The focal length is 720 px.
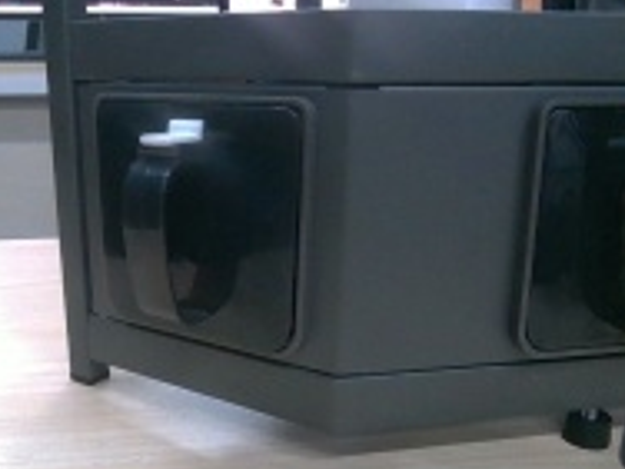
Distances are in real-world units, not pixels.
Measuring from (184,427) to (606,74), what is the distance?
18.9 cm

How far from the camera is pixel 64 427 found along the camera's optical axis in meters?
0.268

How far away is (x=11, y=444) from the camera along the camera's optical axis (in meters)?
0.252

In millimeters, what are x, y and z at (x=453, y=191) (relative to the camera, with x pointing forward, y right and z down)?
(231, 42, -13)

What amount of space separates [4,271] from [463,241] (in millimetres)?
342

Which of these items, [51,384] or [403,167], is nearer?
[403,167]

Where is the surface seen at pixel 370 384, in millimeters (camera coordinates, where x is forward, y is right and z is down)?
(238, 18, 49)

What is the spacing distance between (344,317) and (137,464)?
92 millimetres

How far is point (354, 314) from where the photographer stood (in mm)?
230

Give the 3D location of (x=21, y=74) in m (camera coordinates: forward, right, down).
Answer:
(1.439, -0.597, -0.329)

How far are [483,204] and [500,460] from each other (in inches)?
3.67

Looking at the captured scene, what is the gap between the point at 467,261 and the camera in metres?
0.239

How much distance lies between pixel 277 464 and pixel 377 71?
5.38 inches

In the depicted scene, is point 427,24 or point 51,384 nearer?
point 427,24

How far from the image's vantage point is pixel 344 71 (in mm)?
210

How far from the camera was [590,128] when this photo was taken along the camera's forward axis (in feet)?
0.787

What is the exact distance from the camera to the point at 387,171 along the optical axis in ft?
0.728

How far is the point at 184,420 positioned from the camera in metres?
0.281

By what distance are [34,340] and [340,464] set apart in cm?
18.1

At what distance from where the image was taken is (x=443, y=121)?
0.223m
